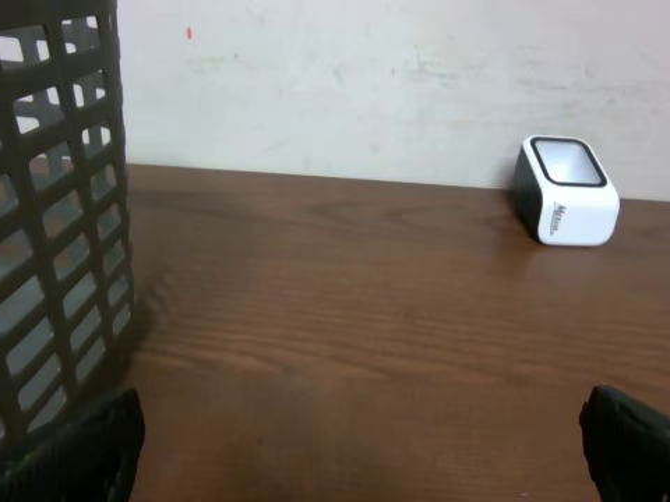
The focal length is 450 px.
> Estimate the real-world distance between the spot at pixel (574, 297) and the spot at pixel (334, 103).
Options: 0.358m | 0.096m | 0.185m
0.358m
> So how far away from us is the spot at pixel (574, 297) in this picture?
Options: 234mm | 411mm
411mm
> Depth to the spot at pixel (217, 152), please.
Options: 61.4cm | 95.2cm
61.4cm
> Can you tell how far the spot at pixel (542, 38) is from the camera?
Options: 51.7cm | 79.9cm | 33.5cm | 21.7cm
51.7cm
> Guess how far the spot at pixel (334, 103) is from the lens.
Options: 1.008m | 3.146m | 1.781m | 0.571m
0.571m
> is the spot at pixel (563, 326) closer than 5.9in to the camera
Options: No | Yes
No
